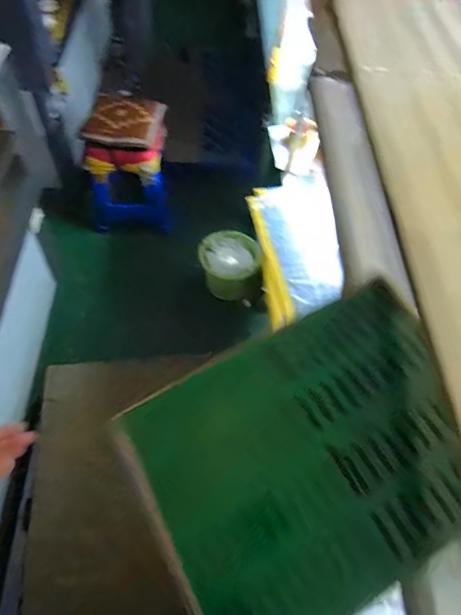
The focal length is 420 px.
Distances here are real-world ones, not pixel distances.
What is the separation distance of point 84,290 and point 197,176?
85.6 cm

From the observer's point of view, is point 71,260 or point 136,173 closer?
point 136,173

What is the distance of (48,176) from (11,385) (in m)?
0.69

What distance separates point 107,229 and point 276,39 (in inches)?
45.94

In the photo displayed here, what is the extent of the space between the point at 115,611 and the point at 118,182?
1.68 metres

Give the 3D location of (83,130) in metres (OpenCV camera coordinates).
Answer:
(-0.619, -0.744, 1.754)

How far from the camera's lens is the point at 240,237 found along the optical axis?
1868 millimetres

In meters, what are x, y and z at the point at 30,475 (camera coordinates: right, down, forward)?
(-0.631, 0.531, 1.322)

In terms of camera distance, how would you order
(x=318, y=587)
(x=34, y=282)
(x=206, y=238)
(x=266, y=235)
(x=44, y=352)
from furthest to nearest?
(x=44, y=352)
(x=206, y=238)
(x=34, y=282)
(x=266, y=235)
(x=318, y=587)

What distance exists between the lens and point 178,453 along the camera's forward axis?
103.0 centimetres

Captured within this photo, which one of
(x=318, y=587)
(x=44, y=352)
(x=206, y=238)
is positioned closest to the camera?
(x=318, y=587)

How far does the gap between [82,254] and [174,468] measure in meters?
1.47

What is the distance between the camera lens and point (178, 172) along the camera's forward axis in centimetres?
226.2

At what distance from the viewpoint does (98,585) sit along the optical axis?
130.6 cm

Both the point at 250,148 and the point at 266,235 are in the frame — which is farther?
the point at 250,148

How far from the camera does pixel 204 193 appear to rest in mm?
2255

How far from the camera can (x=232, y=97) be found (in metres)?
2.10

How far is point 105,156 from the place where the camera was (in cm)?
184.0

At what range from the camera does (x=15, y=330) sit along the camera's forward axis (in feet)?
4.74

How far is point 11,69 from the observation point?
4.984 feet

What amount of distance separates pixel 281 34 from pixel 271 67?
0.11 m

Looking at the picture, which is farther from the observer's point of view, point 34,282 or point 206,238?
point 206,238

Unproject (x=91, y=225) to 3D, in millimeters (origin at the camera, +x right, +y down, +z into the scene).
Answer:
(-704, -418, 2111)
